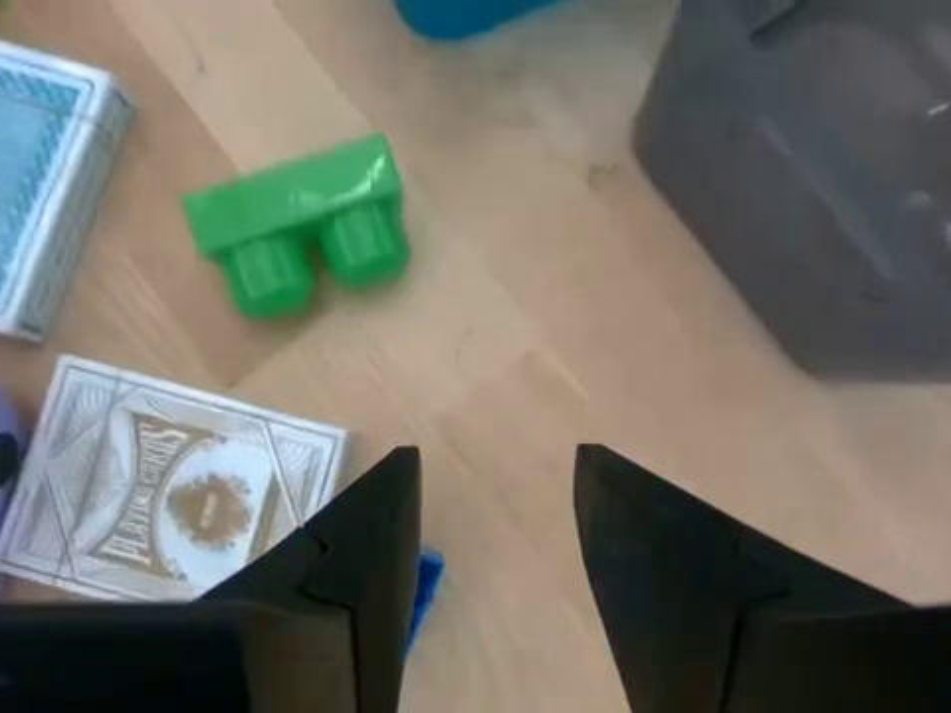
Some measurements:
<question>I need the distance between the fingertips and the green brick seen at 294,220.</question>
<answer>approx. 4.3 inches</answer>
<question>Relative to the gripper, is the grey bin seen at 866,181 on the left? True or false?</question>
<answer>false</answer>
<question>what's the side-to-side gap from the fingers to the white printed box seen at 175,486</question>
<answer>left by 3.3 inches</answer>
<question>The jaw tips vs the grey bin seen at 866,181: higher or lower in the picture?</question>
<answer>lower</answer>
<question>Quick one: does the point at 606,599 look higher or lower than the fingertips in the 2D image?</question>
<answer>lower</answer>
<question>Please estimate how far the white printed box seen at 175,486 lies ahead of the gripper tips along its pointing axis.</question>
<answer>approx. 2.5 inches</answer>
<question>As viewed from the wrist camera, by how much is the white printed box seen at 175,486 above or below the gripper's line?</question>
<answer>down by 1.7 inches</answer>
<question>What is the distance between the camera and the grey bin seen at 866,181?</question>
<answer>approx. 5.5 inches</answer>
